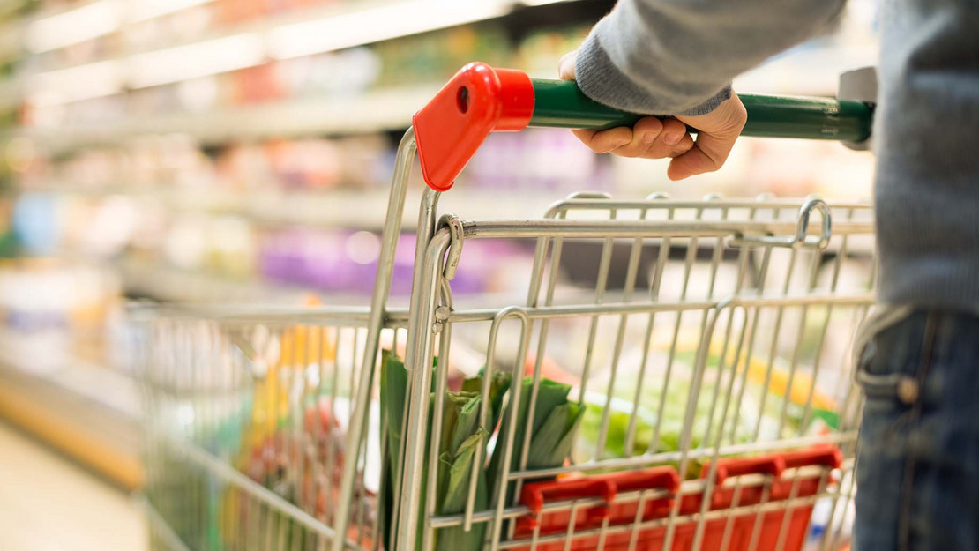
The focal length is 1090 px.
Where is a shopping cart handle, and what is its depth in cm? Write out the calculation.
Pixel: (576, 109)
Edge pixels: (411, 122), (870, 114)
Size in the image = √((870 − 411)² + (122 − 114)²) = 459 px
True size ≈ 28.7 cm
Depth = focal length × true size ÷ size in the image = 1090 × 28.7 ÷ 459 = 68.2 cm
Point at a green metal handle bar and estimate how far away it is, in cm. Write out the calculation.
Pixel: (758, 115)
Edge pixels: (535, 106), (870, 121)
Size in the image = √((870 − 535)² + (121 − 106)²) = 335 px
True size ≈ 24.0 cm
Depth = focal length × true size ÷ size in the image = 1090 × 24.0 ÷ 335 = 78.1 cm
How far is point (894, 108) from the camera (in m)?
0.581
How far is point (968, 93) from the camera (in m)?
0.557
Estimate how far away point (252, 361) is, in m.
1.079
